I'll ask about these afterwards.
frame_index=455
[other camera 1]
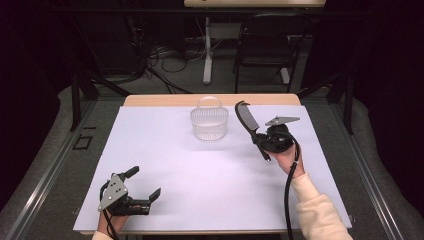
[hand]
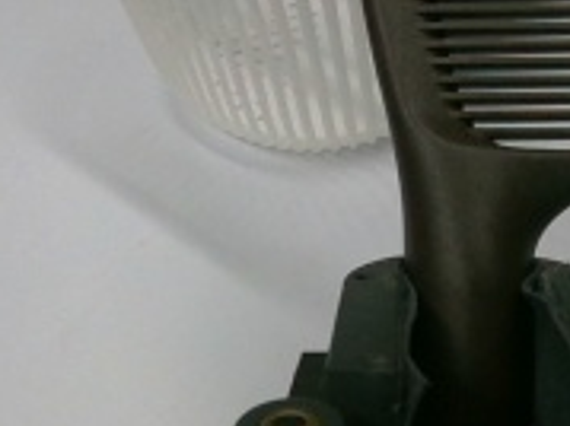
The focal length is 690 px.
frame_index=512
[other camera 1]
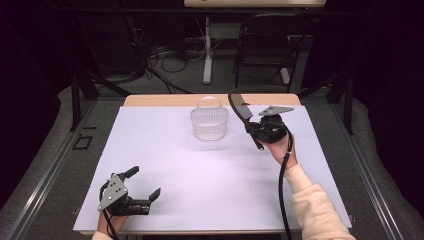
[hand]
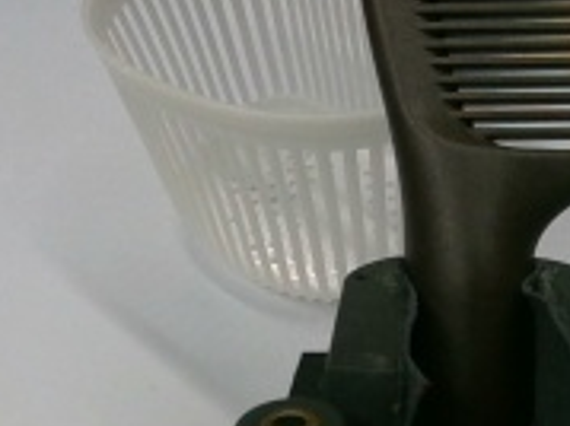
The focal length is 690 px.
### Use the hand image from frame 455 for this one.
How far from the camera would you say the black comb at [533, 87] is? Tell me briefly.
Approximately 8.3 cm.

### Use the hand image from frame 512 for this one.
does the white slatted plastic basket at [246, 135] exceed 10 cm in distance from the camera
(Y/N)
Y.

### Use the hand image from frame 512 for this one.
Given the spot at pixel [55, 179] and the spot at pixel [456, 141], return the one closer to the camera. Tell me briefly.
Going with the spot at pixel [456, 141].

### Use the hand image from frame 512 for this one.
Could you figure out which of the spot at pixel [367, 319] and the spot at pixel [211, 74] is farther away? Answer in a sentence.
The more distant is the spot at pixel [211, 74].

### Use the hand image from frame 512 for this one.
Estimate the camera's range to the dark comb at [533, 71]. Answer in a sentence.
The dark comb at [533, 71] sits about 8.4 cm away.

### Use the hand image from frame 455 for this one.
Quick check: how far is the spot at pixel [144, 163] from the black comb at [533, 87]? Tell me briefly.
About 20.9 cm.

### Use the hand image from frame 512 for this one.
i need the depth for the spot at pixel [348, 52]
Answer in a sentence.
The depth is 28.7 cm.

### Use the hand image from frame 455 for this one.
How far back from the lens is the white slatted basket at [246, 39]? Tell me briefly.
About 21.7 cm.

